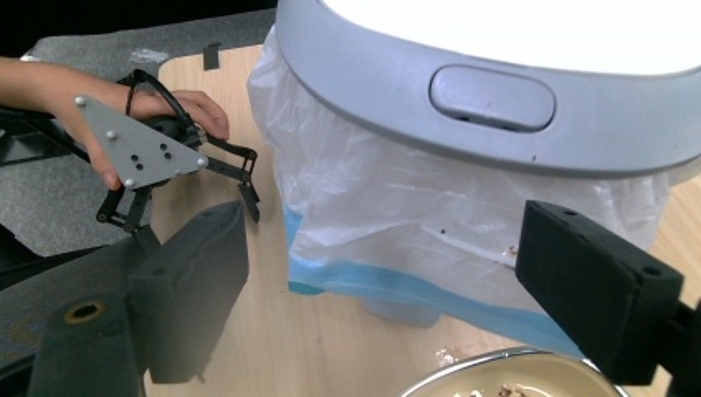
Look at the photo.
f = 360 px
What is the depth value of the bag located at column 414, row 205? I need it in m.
about 0.149 m

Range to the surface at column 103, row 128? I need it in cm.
about 25.3 cm

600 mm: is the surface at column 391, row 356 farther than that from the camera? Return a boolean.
false

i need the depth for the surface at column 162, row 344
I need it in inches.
about 2.6 in

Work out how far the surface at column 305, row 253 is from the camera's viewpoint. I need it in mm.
about 179 mm

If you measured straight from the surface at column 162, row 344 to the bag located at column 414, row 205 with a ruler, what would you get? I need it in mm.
about 106 mm

